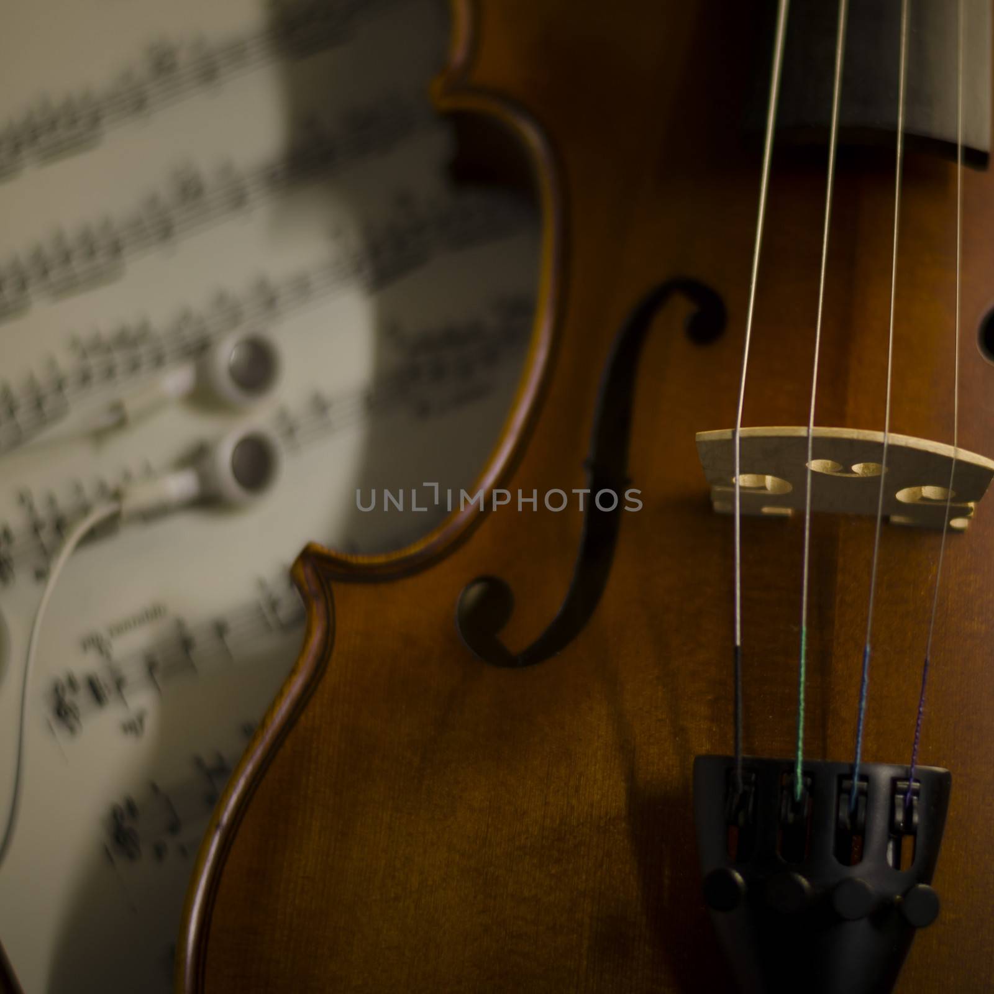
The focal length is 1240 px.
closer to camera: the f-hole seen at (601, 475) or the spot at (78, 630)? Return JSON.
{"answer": "f-hole seen at (601, 475)"}
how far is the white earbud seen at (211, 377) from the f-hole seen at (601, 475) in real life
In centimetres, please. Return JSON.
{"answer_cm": 7.9}
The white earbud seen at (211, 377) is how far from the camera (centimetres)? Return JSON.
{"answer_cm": 22.4}
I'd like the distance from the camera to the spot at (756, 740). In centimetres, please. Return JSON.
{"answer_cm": 16.6}
